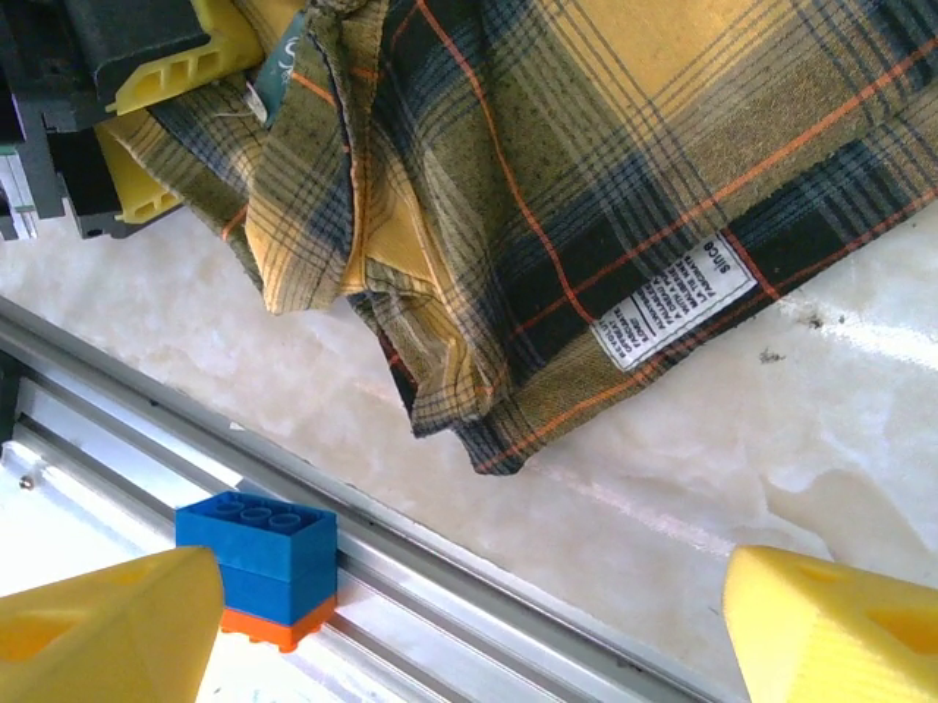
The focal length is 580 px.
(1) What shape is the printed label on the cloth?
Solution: It is a rectangle.
(2) What length does the white care label near (674, 300) have, in cm? Digits only.
Solution: 4.8
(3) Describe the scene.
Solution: A crumpled plaid garment in yellow, olive, dark blue and orange lies on a pale marbled surface. At the lower left, a stack of blue and orange toy bricks sits on metal rails. Yellow gripper fingers show at the bottom corners, and black and yellow equipment is at the upper left.
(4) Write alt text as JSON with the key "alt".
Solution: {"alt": "A plaid shirt on a pale marbled surface beside a metal rail, with stacked toy bricks and yellow gripper fingers in view."}
